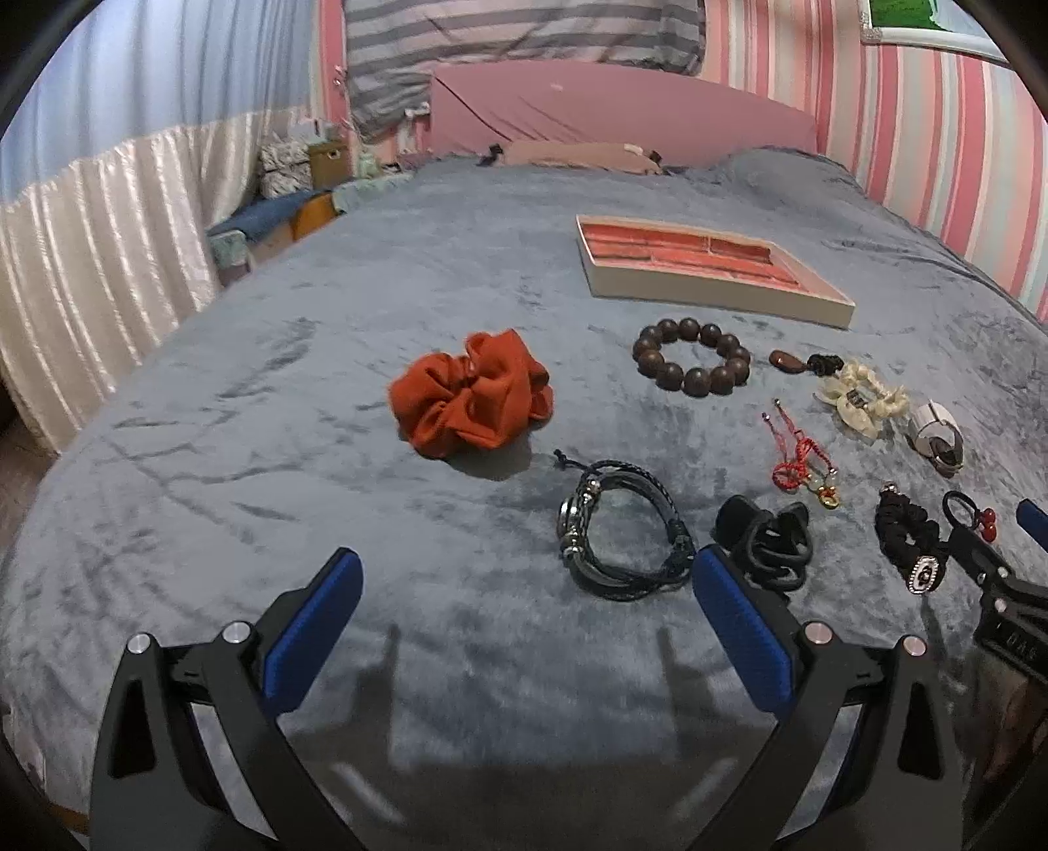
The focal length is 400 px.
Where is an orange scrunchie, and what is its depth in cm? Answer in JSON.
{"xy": [478, 397], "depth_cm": 19.3}
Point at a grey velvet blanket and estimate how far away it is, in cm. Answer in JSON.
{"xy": [485, 704], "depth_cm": 12.2}
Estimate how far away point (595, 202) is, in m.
0.761
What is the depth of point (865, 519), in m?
0.171
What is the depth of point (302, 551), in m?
0.167
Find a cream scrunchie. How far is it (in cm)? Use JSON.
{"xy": [864, 417], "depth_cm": 21.8}
